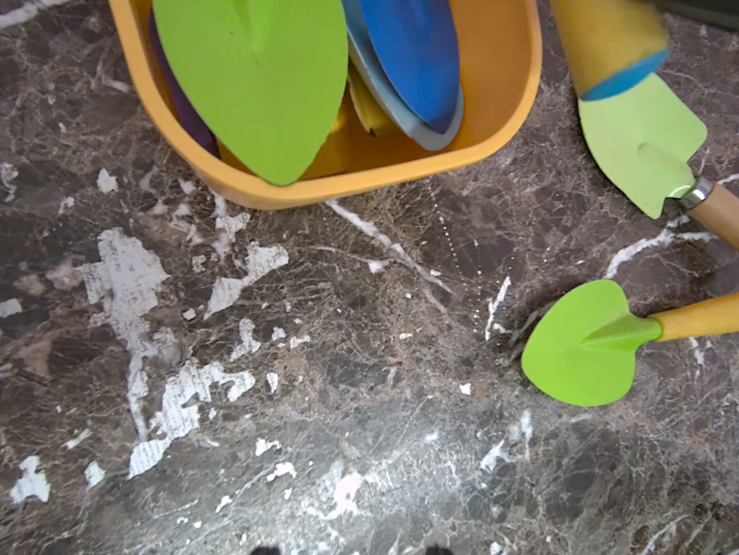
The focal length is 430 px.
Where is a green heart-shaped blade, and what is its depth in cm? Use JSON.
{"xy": [251, 28], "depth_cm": 16.5}
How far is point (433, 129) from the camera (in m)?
0.202
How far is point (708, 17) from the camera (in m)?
0.099
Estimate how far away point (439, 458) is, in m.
0.243
